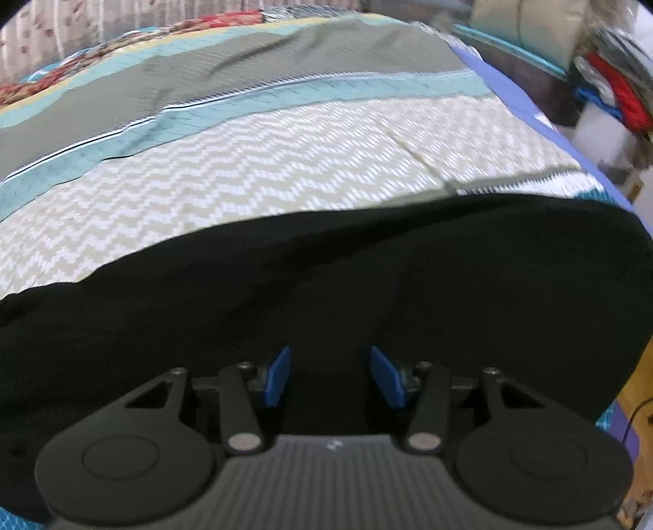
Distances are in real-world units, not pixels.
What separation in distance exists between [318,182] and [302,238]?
0.12 m

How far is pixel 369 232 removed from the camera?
0.21m

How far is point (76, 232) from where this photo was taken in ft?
0.84

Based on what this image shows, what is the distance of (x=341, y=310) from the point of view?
0.590 ft

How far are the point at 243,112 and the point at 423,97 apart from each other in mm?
334

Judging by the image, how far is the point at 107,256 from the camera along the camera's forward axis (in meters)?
0.24

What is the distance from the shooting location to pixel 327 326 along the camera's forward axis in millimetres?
173

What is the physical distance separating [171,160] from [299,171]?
18.9cm

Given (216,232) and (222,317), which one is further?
(216,232)

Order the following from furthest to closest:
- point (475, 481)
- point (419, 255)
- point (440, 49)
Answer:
point (440, 49) → point (419, 255) → point (475, 481)

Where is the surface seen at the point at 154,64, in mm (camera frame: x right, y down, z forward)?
(-383, -458, 435)

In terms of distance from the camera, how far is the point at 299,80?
17.83 inches

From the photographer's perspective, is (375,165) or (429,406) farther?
(375,165)

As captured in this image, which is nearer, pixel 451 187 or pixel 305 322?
pixel 305 322

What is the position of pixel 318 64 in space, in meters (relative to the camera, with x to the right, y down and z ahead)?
(-0.030, -0.411, 0.472)

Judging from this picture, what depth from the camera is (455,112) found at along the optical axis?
0.45m

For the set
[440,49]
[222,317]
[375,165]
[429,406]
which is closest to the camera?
[429,406]

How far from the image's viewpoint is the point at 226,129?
0.38 metres

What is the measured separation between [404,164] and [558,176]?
25.2 cm

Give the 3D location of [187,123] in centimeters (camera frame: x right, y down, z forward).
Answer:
(-23.7, -25.4, 40.2)

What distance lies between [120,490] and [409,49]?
2.572ft

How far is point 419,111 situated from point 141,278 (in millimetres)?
466

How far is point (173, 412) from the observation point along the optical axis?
0.215 feet
